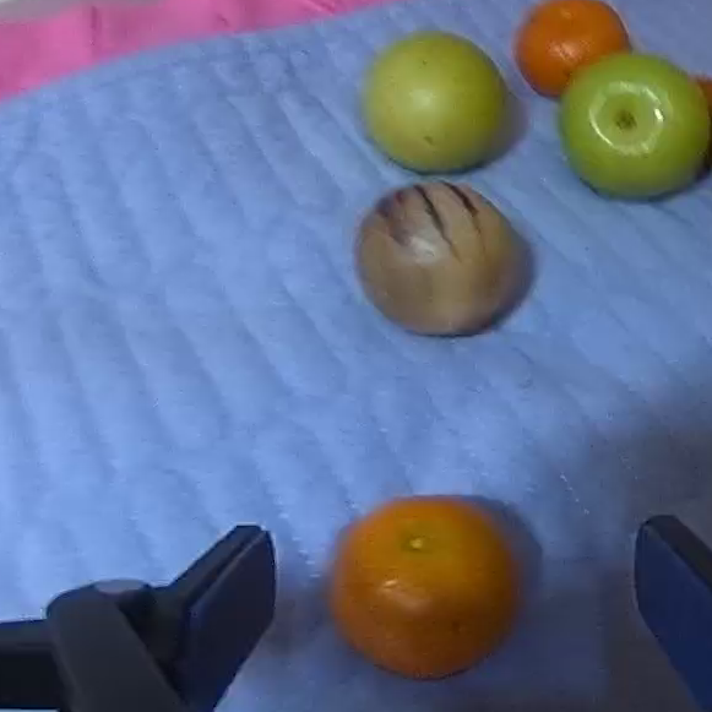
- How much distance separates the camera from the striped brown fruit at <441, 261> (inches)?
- About 9.0 inches
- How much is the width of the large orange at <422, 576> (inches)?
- About 1.5 inches
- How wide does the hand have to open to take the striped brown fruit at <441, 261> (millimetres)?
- About 43 millimetres
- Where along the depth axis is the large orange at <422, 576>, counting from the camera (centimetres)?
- About 17.6 centimetres
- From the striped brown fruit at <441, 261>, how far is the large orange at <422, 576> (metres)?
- About 0.084 metres
